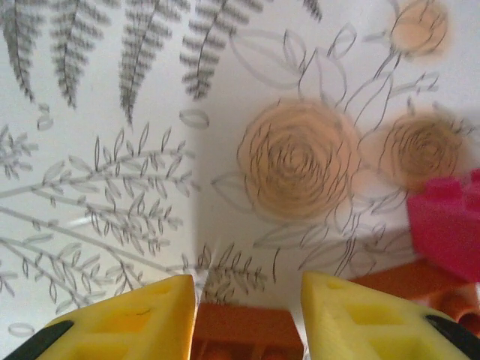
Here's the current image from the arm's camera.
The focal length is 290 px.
Q: Turn this picture upside down. Is the pink lego at <444, 214> then on the left or right of the brown-orange lego at <229, 333>?
A: left
Q: Wiping the photo from its left edge toward its right edge, which gets reached sooner, the pink lego at <444, 214> or the brown-orange lego at <229, 333>?
A: the brown-orange lego
Q: With y pointing up, when moving the mouse from the brown-orange lego at <229, 333> to the pink lego at <444, 214>, is the vertical offset positive or negative?
A: positive
